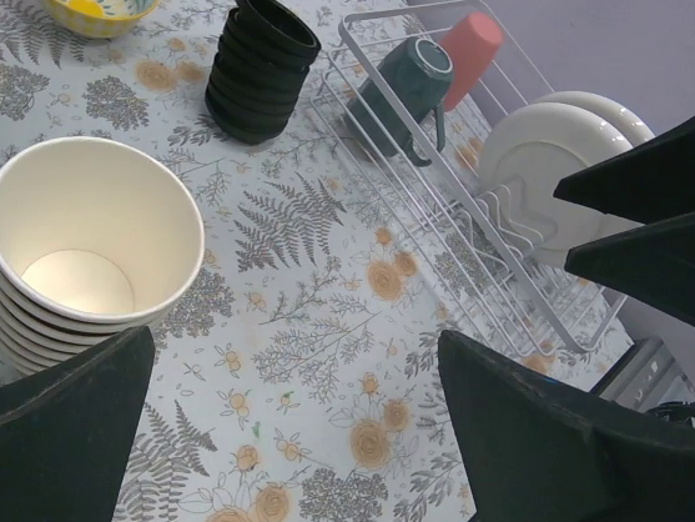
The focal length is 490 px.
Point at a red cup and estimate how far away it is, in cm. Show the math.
Location: (473, 40)
Edges: (440, 40), (480, 75)
Size in the image = sqrt((480 - 440)**2 + (75 - 40)**2) = 53 px
Real size ~ 6.8 cm
Depth = focal length * real size / size in the image = 490 * 6.8 / 53 = 62.9 cm
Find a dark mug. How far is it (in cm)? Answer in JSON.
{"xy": [417, 70], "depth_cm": 48.5}
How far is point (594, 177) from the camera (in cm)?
29.3
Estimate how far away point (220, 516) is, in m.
0.352
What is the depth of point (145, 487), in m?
0.338
